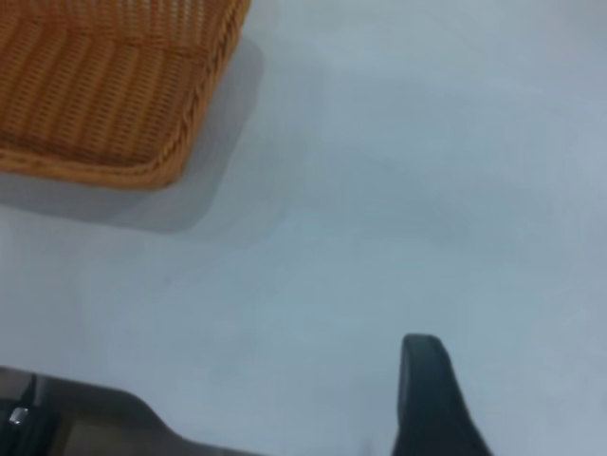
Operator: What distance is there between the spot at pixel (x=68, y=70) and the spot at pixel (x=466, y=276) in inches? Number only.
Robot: 14.3
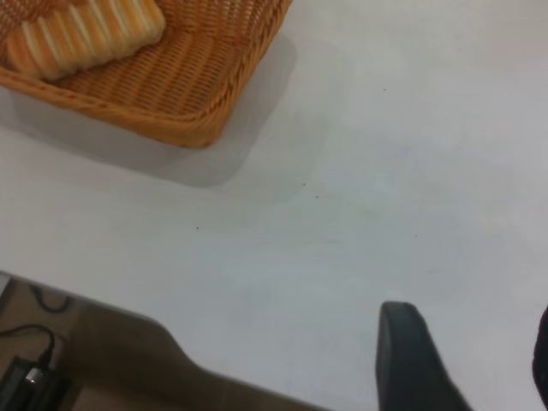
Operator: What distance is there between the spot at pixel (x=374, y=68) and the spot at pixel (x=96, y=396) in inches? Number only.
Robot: 39.4
